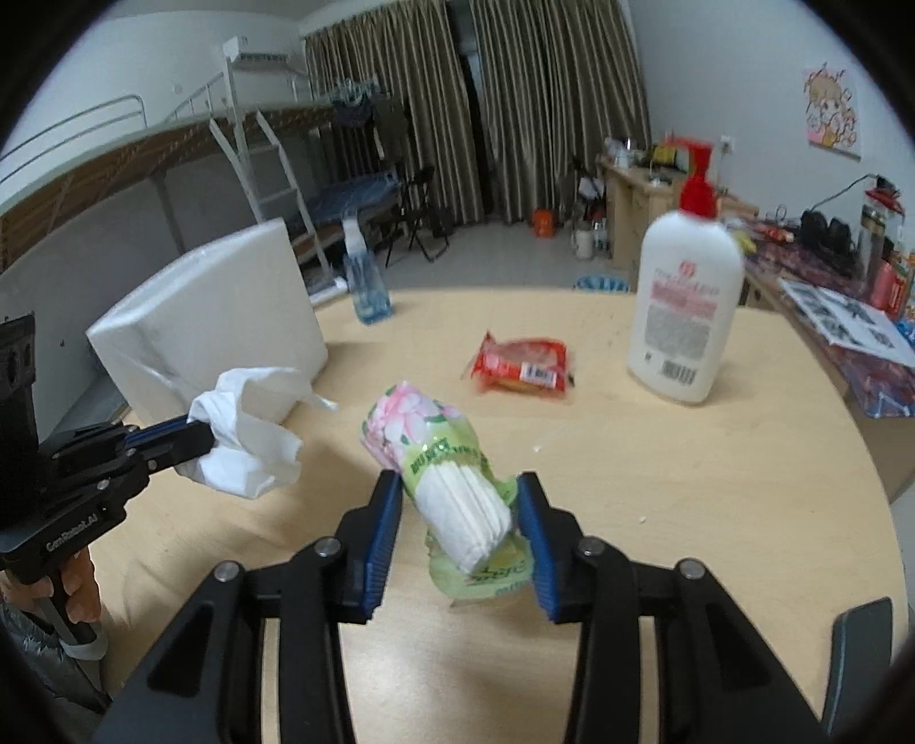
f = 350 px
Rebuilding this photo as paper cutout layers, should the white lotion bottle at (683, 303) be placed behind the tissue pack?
yes
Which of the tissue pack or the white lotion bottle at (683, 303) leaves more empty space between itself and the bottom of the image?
the white lotion bottle
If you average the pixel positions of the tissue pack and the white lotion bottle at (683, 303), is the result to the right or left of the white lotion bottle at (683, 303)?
left
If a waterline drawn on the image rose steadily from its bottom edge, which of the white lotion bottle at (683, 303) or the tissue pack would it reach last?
the white lotion bottle
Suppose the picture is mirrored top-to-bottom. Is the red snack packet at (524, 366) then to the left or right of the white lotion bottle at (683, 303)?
left
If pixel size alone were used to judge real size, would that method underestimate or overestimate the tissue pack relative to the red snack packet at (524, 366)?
overestimate
